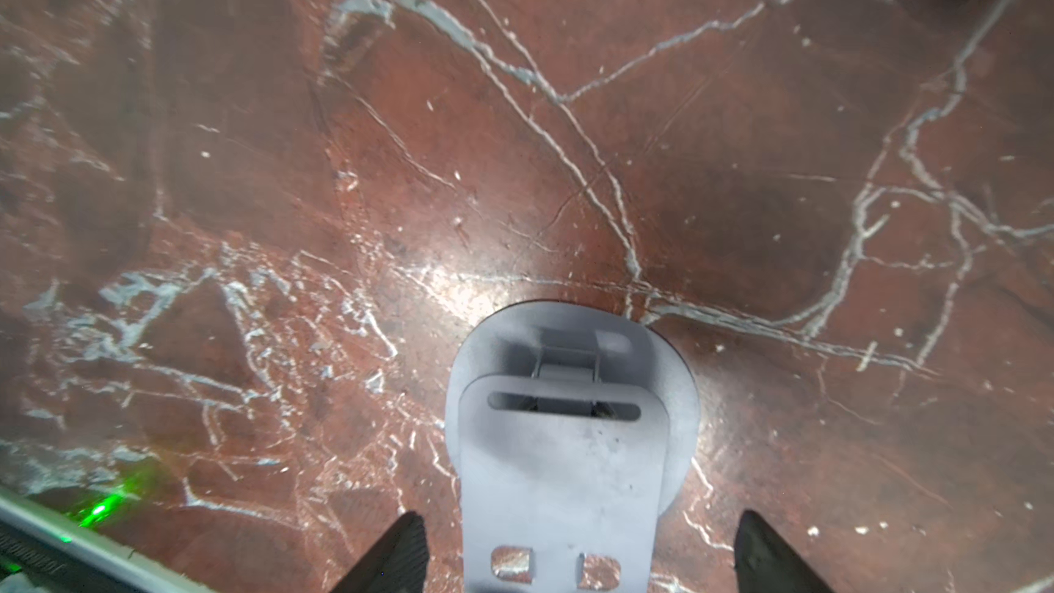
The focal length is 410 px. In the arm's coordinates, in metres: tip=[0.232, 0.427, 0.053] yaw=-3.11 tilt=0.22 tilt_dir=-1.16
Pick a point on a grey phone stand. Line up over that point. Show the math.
Grey phone stand: at (558, 456)
Where the gripper would land: (585, 463)
Gap right in the picture ≈ -0.008 m
Gap up in the picture ≈ 0.002 m
Picture right, in the arm's axes = (cos(yaw), sin(yaw)) = (cos(-3.11), sin(-3.11)) = (-1.000, -0.032)
Picture up, in the arm's axes = (-sin(yaw), cos(yaw)) = (0.032, -1.000)
Move = gap right · picture right + gap up · picture up = -0.008 · (-1.000, -0.032) + 0.002 · (0.032, -1.000) = (0.008, -0.002) m
Target = tip + move = (0.232, 0.427) + (0.008, -0.002) = (0.240, 0.425) m
Distance to move = √(0.008² + (-0.002)²) = 0.008 m
Lined up to begin with (within 0.02 m)? 0.008 < 0.02, so yes
